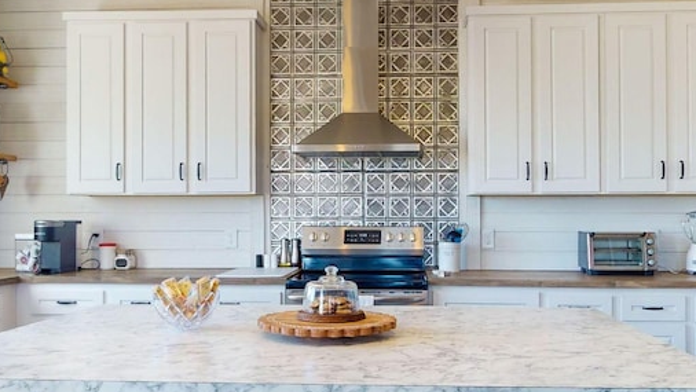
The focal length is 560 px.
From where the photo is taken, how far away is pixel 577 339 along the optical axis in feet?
5.05

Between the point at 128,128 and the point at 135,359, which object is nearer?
the point at 135,359

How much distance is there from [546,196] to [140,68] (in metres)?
2.71

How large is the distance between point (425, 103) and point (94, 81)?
2.14 metres

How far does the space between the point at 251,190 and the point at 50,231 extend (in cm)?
126

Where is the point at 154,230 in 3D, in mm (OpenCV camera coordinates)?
(-1329, 238, 3910)

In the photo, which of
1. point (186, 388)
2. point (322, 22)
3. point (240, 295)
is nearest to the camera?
point (186, 388)

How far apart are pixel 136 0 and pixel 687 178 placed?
3752 mm

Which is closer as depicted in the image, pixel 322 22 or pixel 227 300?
pixel 227 300

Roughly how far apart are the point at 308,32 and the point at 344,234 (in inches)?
55.4

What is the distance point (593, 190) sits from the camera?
3367mm

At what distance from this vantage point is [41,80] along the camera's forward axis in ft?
13.1

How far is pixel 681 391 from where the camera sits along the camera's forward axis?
1.09 meters

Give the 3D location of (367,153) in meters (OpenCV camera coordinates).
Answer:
(0.13, -0.27, 3.57)

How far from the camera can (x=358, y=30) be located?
12.0 ft

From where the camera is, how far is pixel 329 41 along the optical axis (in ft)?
12.6

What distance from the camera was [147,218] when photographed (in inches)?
154

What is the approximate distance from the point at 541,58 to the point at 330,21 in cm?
141

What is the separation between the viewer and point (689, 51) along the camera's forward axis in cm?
331

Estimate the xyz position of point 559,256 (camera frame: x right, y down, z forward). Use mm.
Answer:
(1398, 400, 3662)

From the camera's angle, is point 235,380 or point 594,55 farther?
point 594,55

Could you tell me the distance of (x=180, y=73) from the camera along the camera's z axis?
11.8ft

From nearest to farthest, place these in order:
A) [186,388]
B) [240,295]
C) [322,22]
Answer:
[186,388] → [240,295] → [322,22]
